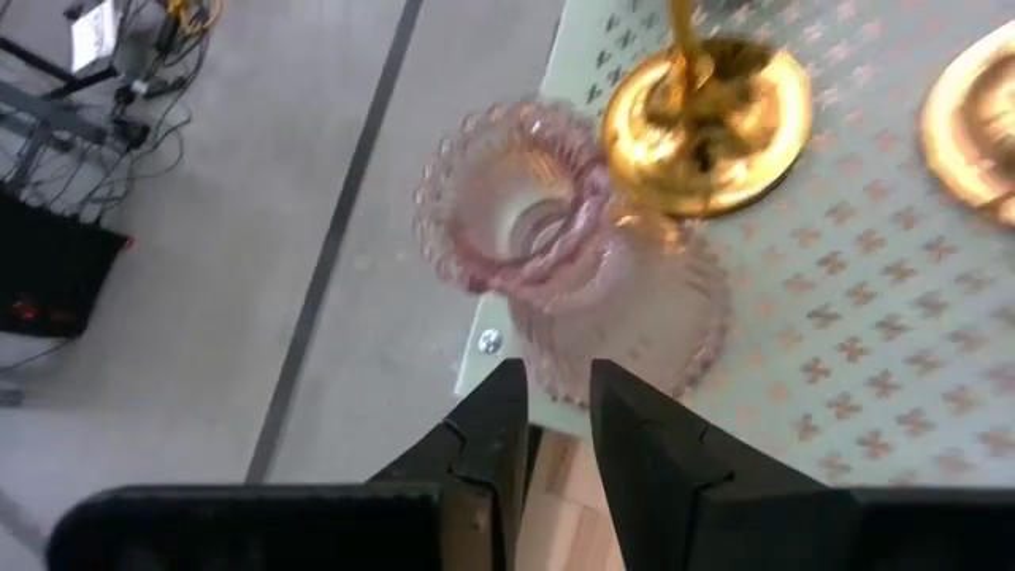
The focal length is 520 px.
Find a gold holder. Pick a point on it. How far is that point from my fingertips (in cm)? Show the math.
Where the fingertips would meet: at (559, 380), depth ≈ 11.0 cm
Gold holder: at (706, 119), depth ≈ 15.7 cm
Forward = object depth - fingertip depth = 15.7 - 11.0 = 4.7 cm
Right of the fingertips ≈ 5.0 cm
Down from the fingertips ≈ -7.2 cm
Straight-line distance = √(forward² + right² + down²) = √(4.7² + 5.0² + (-7.2)²) = 9.9 cm
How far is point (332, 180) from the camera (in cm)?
171.7
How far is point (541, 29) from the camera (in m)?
1.481
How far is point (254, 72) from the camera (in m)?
2.084
